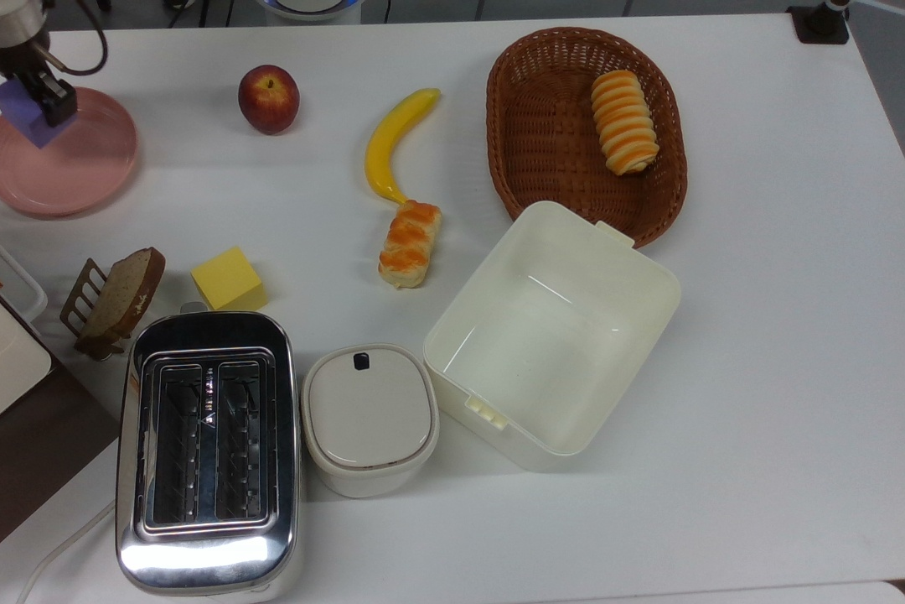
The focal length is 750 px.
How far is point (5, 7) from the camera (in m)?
0.670
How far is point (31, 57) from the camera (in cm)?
75.5
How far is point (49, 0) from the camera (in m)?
0.721
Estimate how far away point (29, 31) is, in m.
0.714
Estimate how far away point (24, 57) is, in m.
0.747
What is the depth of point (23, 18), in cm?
69.5
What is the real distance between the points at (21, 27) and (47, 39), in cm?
6.3
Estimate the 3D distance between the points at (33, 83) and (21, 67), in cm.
3.8
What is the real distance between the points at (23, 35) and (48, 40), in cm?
5.7
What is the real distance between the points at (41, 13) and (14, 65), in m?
0.067
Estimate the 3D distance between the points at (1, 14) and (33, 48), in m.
0.072
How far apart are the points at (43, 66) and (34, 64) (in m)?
0.016
